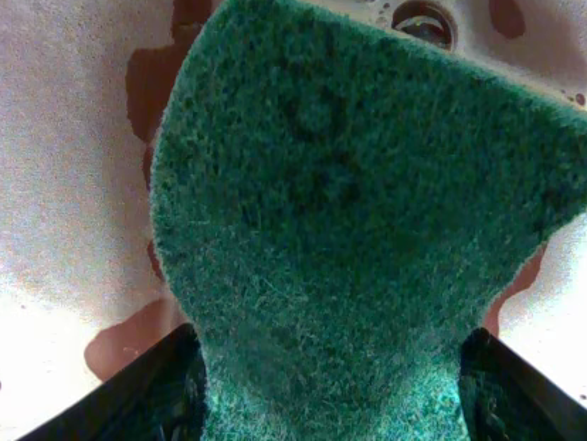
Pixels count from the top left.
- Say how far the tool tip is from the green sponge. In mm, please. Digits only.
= 45
